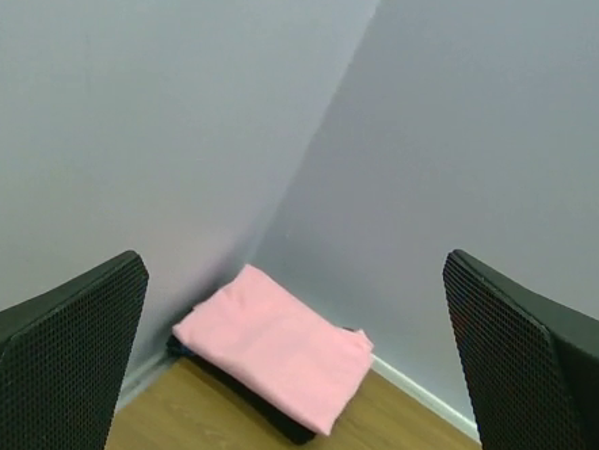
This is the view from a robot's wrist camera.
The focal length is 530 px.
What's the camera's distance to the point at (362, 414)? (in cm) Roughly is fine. From the lens, the point at (362, 414) is about 81 cm away.
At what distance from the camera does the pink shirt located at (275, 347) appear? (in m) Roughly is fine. The camera sees the pink shirt located at (275, 347) at a depth of 0.76 m.
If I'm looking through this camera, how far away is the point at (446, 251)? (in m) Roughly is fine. Measured from the camera, the point at (446, 251) is 0.84 m away.
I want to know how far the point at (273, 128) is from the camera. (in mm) The distance between the lens and the point at (273, 128) is 701 mm.
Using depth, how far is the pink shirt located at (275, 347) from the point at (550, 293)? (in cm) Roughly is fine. distance from the pink shirt located at (275, 347) to the point at (550, 293) is roughly 43 cm
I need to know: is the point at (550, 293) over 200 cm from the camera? no
